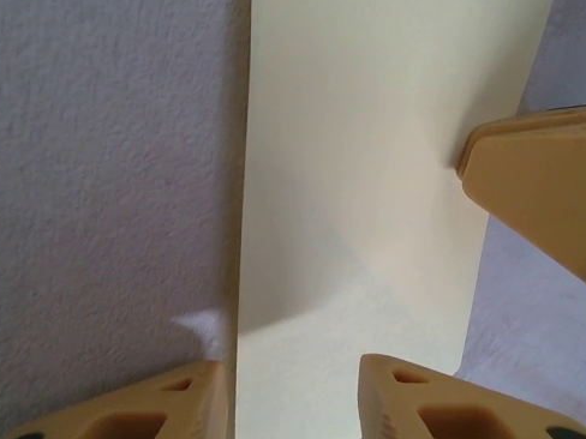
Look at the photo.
The hand-frame displacement from the fingertips to the yellow paper sheet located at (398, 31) is 0.9 inches right, 2.4 inches up and 1.2 inches forward.
